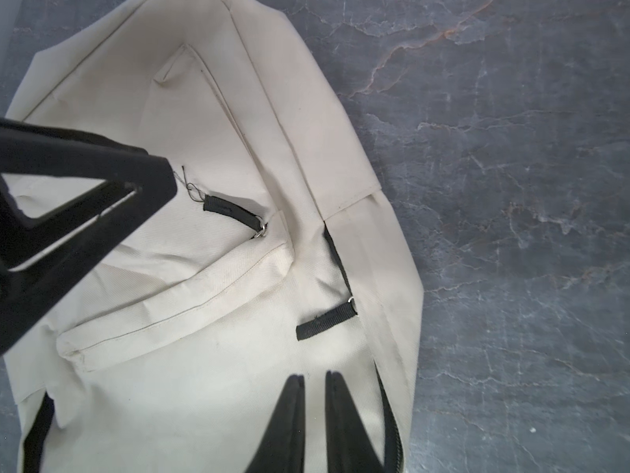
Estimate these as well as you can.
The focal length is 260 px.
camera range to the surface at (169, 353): 21 centimeters
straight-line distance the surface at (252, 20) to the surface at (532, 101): 20 centimeters
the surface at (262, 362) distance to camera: 19 centimeters
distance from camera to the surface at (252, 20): 19 centimeters
